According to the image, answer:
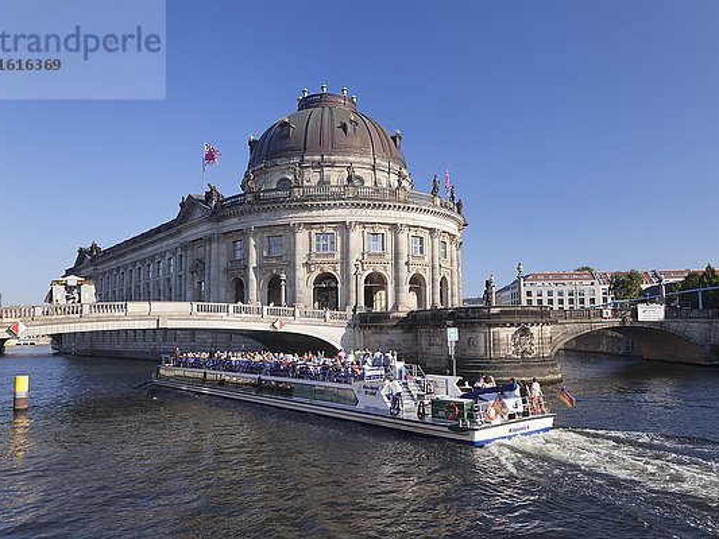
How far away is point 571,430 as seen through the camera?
2413 centimetres

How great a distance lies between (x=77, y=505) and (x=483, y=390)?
1484cm

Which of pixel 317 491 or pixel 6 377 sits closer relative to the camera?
pixel 317 491

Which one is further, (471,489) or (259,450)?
(259,450)

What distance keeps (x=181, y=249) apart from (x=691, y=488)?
217ft

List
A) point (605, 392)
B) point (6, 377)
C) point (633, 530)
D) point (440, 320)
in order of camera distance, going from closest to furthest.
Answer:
point (633, 530) < point (605, 392) < point (440, 320) < point (6, 377)

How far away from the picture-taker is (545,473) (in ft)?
60.0

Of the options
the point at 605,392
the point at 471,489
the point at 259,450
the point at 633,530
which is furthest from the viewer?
the point at 605,392

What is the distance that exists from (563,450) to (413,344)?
1089 inches

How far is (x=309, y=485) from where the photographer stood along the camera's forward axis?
1790 cm

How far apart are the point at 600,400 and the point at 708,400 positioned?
5.47 m

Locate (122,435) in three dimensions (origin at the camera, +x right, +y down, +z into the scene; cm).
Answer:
(-1024, 718, 2582)

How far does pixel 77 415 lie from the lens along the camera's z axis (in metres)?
31.2

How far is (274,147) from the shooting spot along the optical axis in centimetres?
6819

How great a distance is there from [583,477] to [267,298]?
48445mm

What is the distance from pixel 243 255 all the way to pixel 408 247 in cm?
1714

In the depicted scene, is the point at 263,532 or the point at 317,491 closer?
the point at 263,532

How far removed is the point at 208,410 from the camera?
3223 centimetres

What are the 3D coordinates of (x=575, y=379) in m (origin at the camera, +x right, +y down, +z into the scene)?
(16.05, 8.17, 44.09)

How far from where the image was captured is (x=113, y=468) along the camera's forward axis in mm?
20451

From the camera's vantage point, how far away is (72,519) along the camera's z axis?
15.7 meters

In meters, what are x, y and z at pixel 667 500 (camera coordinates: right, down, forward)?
(7.95, 5.98, 15.30)

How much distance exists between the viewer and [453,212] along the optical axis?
2616 inches
